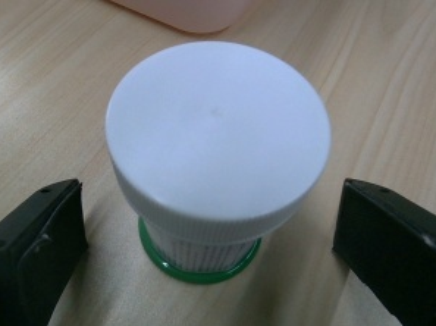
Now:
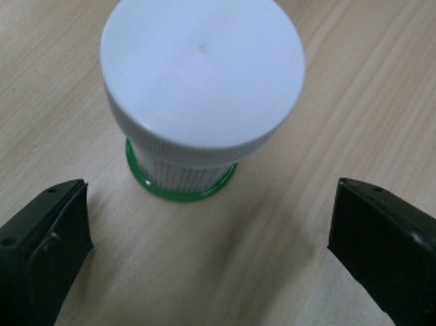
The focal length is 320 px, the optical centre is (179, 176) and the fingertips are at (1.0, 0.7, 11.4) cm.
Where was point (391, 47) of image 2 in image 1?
[398, 99]
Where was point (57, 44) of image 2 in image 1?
[65, 130]
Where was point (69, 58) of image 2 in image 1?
[77, 142]
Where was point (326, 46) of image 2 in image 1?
[333, 104]
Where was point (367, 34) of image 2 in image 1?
[371, 89]
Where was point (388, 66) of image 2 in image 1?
[400, 117]
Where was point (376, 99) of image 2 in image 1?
[397, 149]
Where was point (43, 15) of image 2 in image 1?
[51, 105]
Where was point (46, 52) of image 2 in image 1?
[53, 139]
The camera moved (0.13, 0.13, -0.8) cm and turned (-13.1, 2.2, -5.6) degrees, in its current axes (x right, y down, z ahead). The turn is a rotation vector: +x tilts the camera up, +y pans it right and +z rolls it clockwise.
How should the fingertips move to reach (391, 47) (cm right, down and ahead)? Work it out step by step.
Same point in image 1: (398, 99)
Lens distortion: small
Without the rotation = (398, 99) rotated by (13.1, -2.2, 5.6) degrees = (407, 42)
Parallax in x = 407 − 391 = 16 px
Pixels from centre = 407 − 179 = 228 px
Depth = (focal length × move right − pixels from centre × move ahead) / parallax = (320 × 0.13 − 228 × (-0.8)) / 16 = (41.6 − (-182.4)) / 16 = 224 / 16 = 14.0 cm
Right of the camera = (x − centre x) × depth / focal length = (391 − 179) × 14.0 / 320 = 9.3 cm
Down from the camera = (y − centre y) × depth / focal length = (47 − 176) × 14.0 / 320 = -5.6 cm
Offset = (right, down, depth) − fingertips = (9.3, -5.6, 14.0) − (1.0, 0.7, 11.4) = (8.3, -6.3, 2.6) cm
Between the fingers? no
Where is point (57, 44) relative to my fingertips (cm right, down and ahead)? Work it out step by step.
Same point in image 1: (65, 130)
Lens distortion: small
Without the rotation = (65, 130) rotated by (13.1, -2.2, 5.6) degrees = (52, 37)
Parallax in y = 37 − 44 = -7 px, too small to triangulate
Estimated depth ≈ 12.1 cm
Right of the camera = (x − centre x) × depth / focal length = (57 − 179) × 12.1 / 320 = -4.6 cm
Down from the camera = (y − centre y) × depth / focal length = (44 − 176) × 12.1 / 320 = -5.0 cm
Offset = (right, down, depth) − fingertips = (-4.6, -5.0, 12.1) − (1.0, 0.7, 11.4) = (-5.6, -5.7, 0.7) cm
Between the fingers? no
